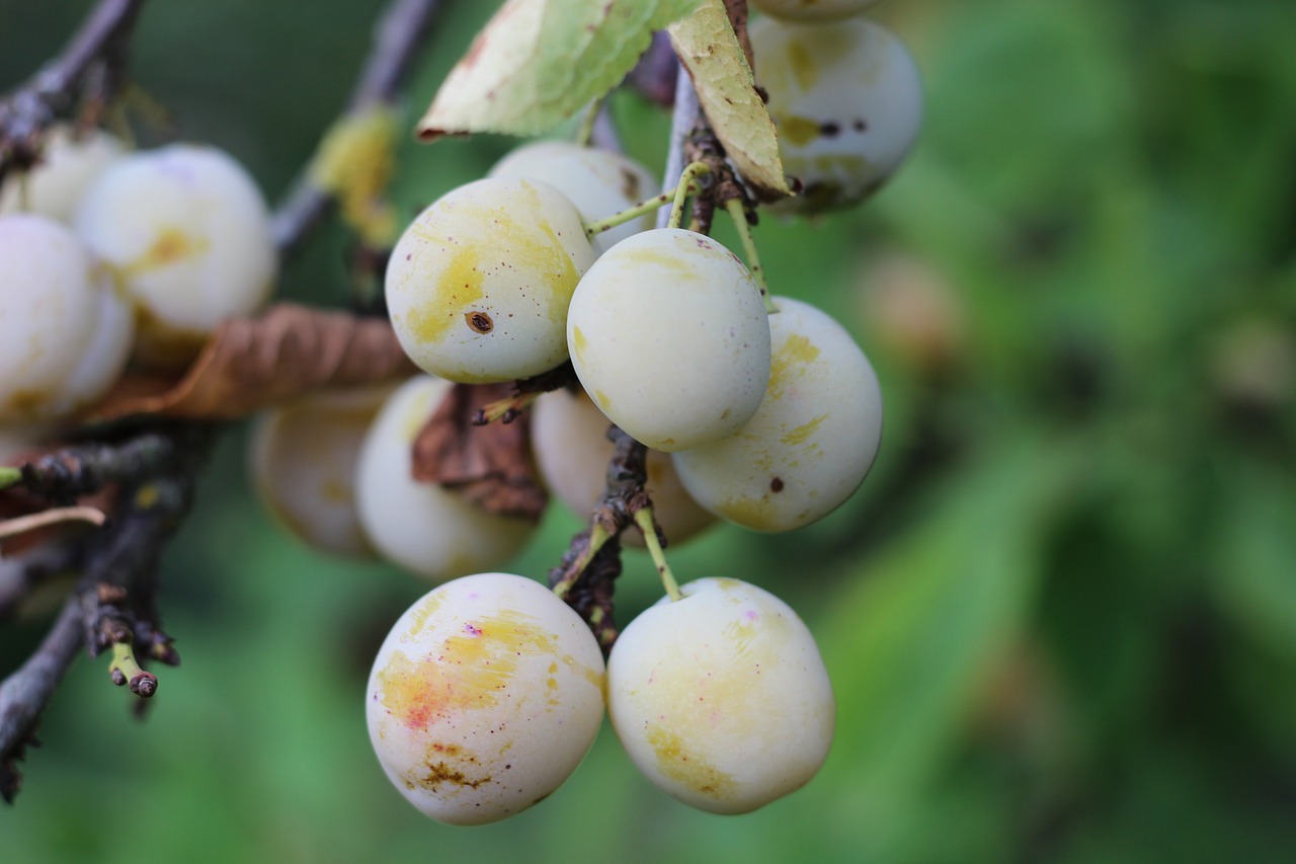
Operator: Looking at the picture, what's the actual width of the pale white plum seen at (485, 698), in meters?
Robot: 0.028 meters
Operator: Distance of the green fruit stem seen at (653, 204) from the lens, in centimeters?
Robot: 21.5 centimeters
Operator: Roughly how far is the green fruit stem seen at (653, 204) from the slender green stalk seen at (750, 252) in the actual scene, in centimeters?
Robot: 1.4 centimeters
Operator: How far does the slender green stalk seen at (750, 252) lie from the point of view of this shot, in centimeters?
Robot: 22.0 centimeters
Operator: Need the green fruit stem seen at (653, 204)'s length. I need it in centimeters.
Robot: 1.7 centimeters
